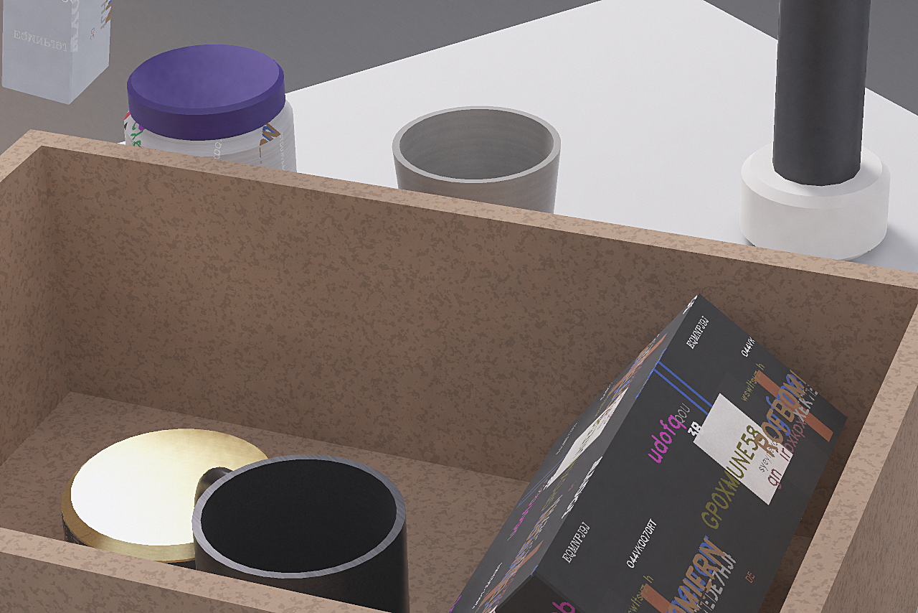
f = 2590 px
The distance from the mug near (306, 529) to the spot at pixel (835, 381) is 8.1 in.
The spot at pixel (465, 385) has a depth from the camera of 40.1 in.
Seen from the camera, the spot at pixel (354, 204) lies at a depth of 39.2 in.
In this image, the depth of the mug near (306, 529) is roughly 35.6 in.
